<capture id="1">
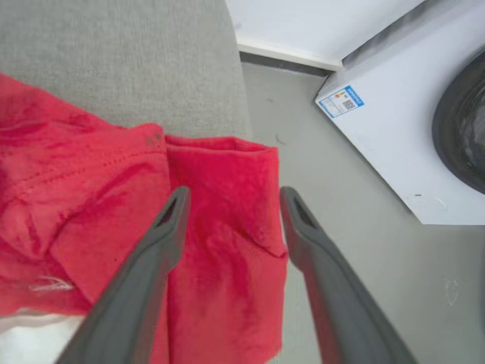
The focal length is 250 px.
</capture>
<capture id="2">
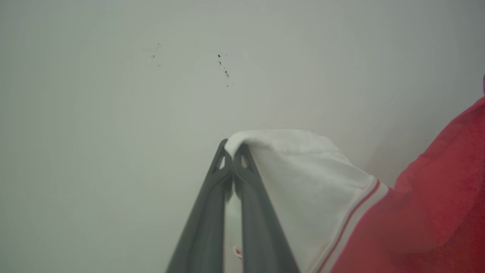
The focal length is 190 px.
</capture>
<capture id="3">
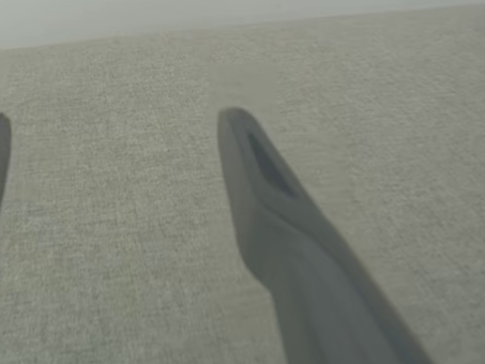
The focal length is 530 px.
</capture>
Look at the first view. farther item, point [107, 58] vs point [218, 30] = point [218, 30]
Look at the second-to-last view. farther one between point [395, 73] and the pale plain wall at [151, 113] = point [395, 73]
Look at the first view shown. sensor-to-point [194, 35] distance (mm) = 213
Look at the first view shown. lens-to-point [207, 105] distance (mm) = 204
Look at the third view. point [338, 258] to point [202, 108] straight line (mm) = 217
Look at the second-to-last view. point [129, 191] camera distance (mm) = 281
